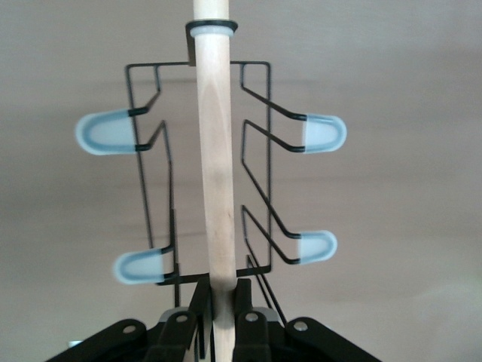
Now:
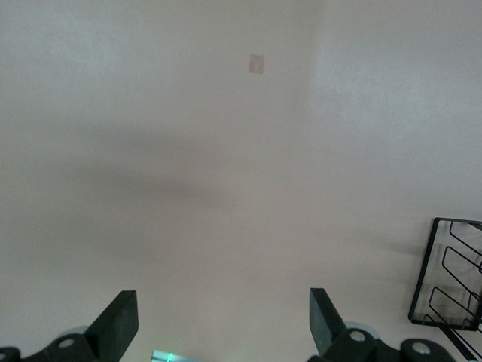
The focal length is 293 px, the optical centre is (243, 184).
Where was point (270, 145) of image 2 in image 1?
[117, 58]
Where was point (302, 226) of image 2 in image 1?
[192, 158]
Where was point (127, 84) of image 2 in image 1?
out of view
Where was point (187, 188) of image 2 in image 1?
[28, 142]
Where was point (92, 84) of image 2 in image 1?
out of view
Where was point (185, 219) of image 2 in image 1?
[43, 183]
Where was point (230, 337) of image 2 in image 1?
[152, 304]
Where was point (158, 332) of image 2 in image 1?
[66, 322]
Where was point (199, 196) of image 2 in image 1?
[49, 149]
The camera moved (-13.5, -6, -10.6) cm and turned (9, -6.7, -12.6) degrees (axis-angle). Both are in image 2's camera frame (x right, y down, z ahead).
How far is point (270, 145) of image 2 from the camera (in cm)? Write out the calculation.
In image 1: (117, 58)
Lens distortion: small
Corrected for the turn = (117, 58) rotated by (-9, 6.7, 12.6) degrees = (184, 94)
Disparity in x = 184 - 270 = -86 px
Pixels from centre = 184 - 243 = -59 px
Depth = (focal length · move right - pixels from centre · move ahead) / disparity = (293 · (-13.5) - (-59) · (-10.6)) / (-86) = (-3955.5 - 625.4) / (-86) = -4580.9 / (-86) = 53.3 cm
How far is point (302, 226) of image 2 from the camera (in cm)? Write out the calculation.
In image 1: (192, 158)
Lens distortion: small
Corrected for the turn = (192, 158) rotated by (-9, 6.7, 12.6) degrees = (228, 197)
Disparity in x = 228 - 302 = -74 px
Pixels from centre = 228 - 243 = -15 px
Depth = (focal length · move right - pixels from centre · move ahead) / disparity = (293 · (-13.5) - (-15) · (-10.6)) / (-74) = (-3955.5 - 159) / (-74) = -4114.5 / (-74) = 55.6 cm
